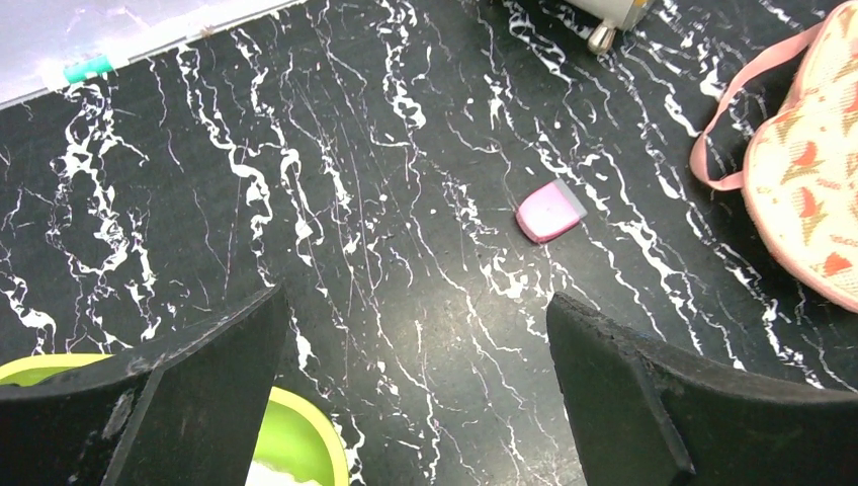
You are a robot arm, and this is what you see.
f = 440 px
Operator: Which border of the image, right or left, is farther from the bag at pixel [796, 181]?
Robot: left
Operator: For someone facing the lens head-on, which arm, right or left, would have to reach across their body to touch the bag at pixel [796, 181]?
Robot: right
